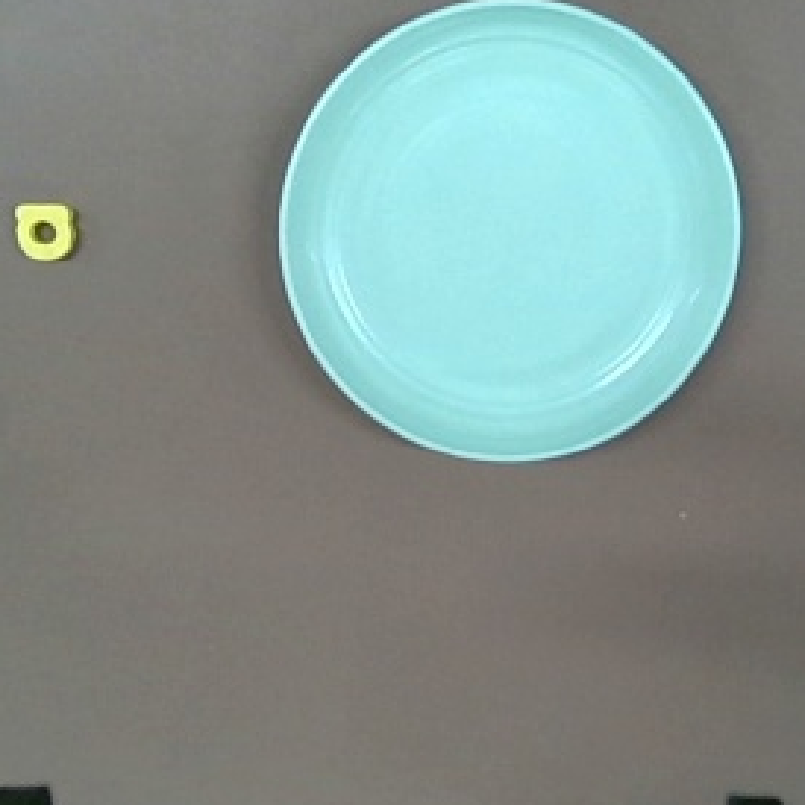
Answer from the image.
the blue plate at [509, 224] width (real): 19.9 cm
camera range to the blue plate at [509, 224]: 50.6 cm
